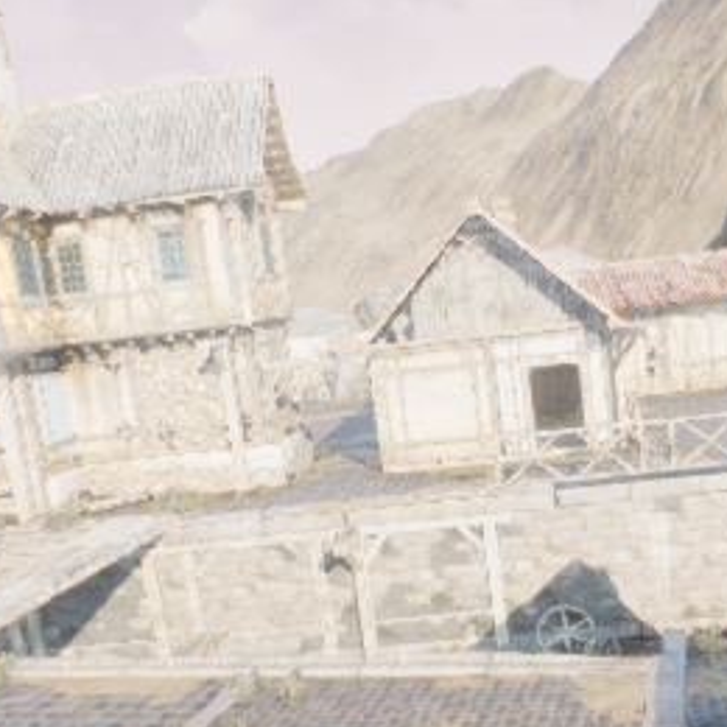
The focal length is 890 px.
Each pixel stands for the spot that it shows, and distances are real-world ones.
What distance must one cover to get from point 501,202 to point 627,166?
2303 inches

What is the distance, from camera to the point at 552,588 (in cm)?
1770

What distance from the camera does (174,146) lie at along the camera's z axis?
72.8 feet

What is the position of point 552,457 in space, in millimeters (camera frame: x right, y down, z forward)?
(4588, 2306, 20968)

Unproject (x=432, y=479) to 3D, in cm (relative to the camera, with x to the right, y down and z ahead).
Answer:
(164, 273, 2028)

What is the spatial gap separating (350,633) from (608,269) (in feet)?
60.6

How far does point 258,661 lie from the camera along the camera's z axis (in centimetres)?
1057

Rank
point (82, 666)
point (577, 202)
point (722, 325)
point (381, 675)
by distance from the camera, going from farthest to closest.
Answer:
point (577, 202) > point (722, 325) > point (82, 666) > point (381, 675)

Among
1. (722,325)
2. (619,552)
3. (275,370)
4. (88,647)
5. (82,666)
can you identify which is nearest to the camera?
(82,666)

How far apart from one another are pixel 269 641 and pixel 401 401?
637 cm

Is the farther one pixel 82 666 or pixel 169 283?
pixel 169 283

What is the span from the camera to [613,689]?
336 inches

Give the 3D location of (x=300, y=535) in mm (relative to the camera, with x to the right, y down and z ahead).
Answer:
(-1220, 3607, 18380)

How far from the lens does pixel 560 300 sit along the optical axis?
20.6 m

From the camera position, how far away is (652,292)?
29.1m

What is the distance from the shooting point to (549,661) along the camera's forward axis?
9.35 m

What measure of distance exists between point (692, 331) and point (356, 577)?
16.5 meters

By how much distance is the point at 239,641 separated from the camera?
18.9 metres

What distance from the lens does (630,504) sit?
681 inches

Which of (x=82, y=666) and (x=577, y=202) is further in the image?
(x=577, y=202)

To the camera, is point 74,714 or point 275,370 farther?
point 275,370

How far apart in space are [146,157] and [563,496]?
12612mm

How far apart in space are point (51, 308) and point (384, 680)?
49.6 feet
